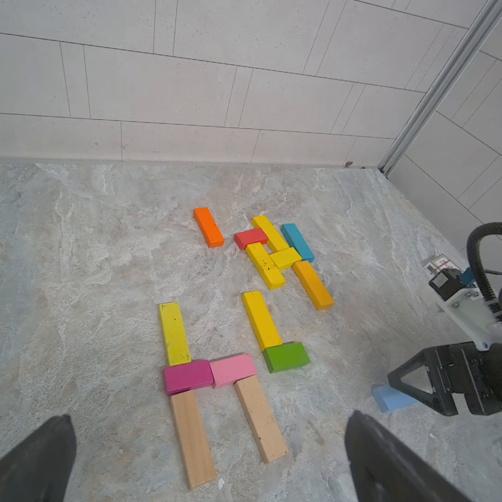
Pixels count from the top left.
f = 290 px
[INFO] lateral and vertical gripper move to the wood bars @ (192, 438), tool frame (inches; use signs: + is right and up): (-0.8, -8.9)
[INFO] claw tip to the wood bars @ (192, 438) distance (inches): 10.6
